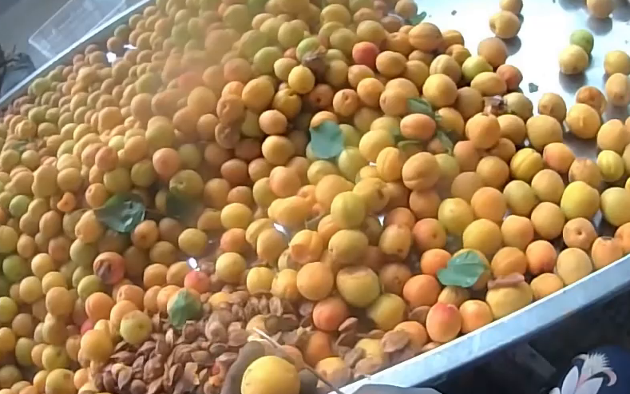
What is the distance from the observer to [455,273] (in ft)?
1.516

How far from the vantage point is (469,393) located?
79.2 cm

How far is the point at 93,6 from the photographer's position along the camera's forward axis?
6.157 feet

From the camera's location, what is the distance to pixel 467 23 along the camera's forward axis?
732mm
